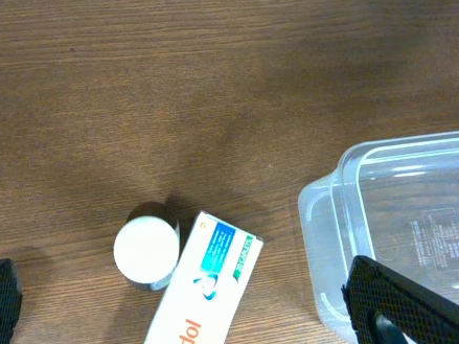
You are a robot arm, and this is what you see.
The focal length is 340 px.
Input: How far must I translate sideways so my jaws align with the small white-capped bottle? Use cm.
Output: left by 1.7cm
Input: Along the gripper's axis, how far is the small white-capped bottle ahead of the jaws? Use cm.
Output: 4.9cm
